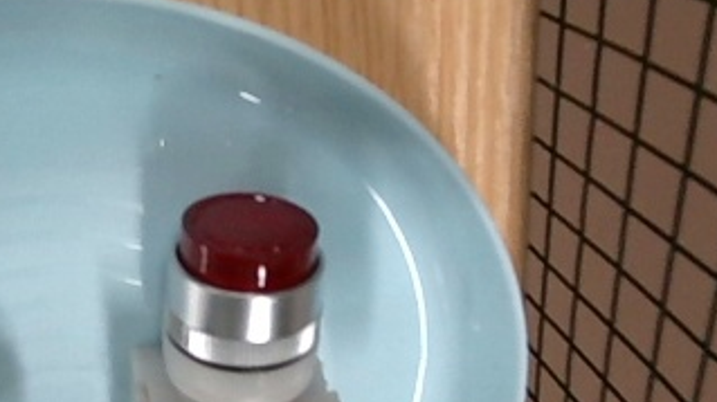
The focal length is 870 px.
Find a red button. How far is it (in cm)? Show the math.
Position in the image: (248, 241)
Opposite edges: (180, 242), (315, 242)
Size in pixels = 315 - 180 = 135 px
Actual size ≈ 2.2 cm
Depth = focal length · actual size / size in pixels = 870 · 2.2 / 135 = 14.2 cm
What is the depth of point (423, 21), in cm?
16.0
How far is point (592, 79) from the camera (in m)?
0.355
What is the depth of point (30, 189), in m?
0.142
